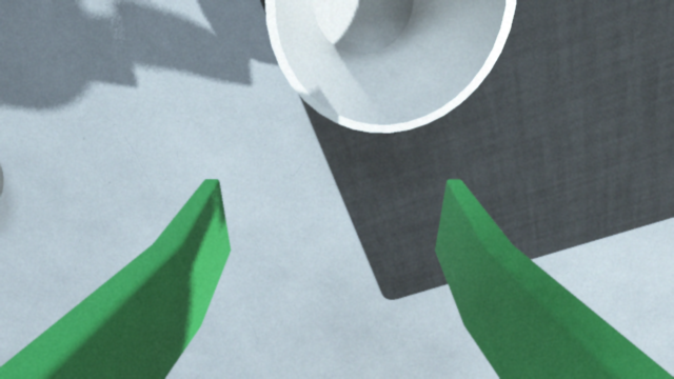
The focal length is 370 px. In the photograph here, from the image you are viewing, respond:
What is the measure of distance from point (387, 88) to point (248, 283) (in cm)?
19.5

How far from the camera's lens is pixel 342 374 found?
0.354m

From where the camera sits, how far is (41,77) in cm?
20.8

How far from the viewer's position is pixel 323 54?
179mm

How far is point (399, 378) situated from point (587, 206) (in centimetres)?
22.9

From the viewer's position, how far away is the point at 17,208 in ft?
0.812

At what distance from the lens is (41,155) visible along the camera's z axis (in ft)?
0.755

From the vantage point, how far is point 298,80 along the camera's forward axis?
5.27 inches

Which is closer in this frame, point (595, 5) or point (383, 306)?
point (595, 5)

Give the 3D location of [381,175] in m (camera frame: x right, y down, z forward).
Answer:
(0.030, -0.010, 0.249)

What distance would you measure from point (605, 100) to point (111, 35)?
0.291 meters

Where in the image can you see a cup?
(387, 56)

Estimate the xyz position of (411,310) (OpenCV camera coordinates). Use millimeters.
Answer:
(63, 103, 316)

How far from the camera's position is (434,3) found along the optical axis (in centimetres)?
17.3

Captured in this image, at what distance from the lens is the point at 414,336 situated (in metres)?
0.333

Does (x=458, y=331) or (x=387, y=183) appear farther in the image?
(x=458, y=331)

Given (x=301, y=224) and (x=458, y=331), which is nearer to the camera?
(x=301, y=224)

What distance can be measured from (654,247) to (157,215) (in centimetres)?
38.0
